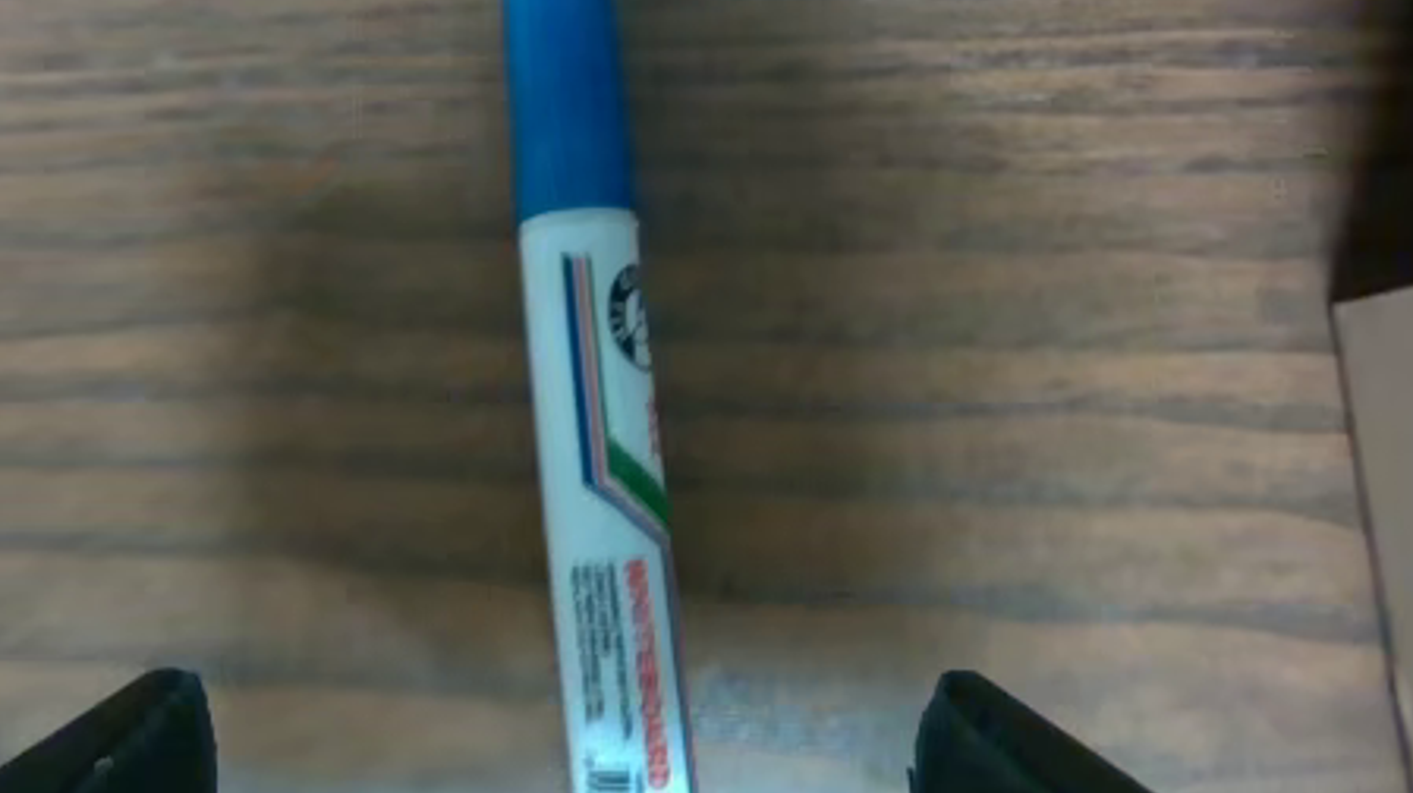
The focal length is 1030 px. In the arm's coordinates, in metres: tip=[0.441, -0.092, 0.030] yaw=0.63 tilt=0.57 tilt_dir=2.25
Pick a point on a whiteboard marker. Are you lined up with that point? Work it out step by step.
Whiteboard marker: pixel (564, 86)
Spot straight below the gripper: (552, 679)
Gap right in the picture ~ 0.000 m
Gap up in the picture ~ 0.072 m
Picture right, in the arm's axes = (cos(yaw), sin(yaw)) = (cos(0.63), sin(0.63)) = (0.808, 0.589)
Picture up, in the arm's axes = (-sin(yaw), cos(yaw)) = (-0.589, 0.808)
Move = gap right * picture right + gap up * picture up = 0.000 * (0.808, 0.589) + 0.072 * (-0.589, 0.808) = (-0.042, 0.058) m
Goal = tip + move = (0.441, -0.092) + (-0.042, 0.058) = (0.399, -0.034) m
Length of the move = sqrt((-0.042)**2 + 0.058**2) = 0.072 m
Lined up (within 0.02 m)? 0.072 >= 0.02, so no
